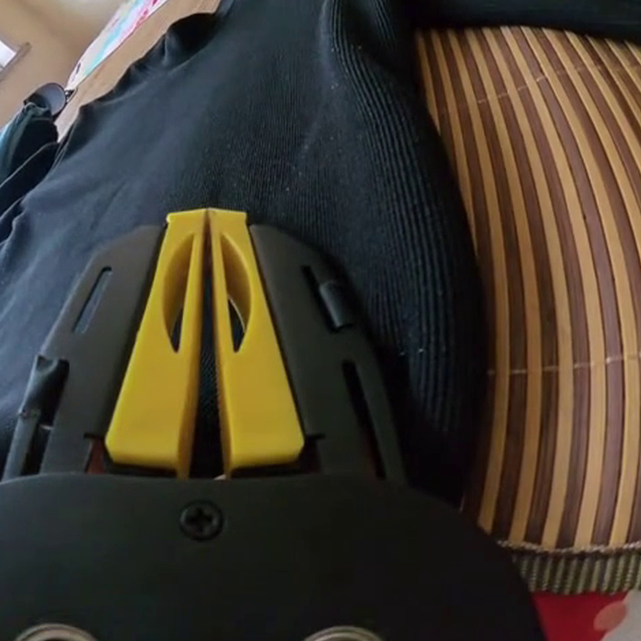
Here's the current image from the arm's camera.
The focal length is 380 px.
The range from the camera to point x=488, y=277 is 4 in.
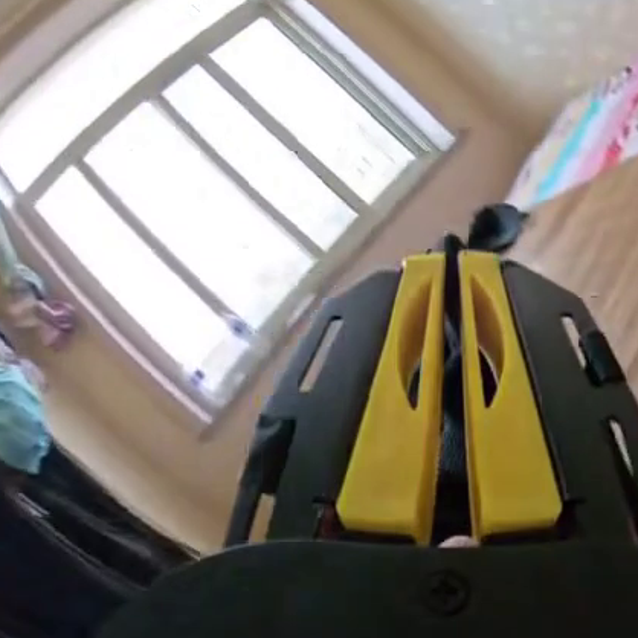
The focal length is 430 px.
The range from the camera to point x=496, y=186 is 72 in.
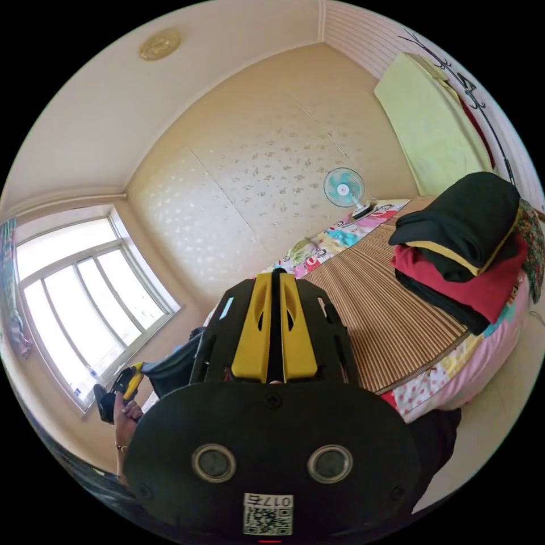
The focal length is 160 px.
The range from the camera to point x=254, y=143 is 53 in.
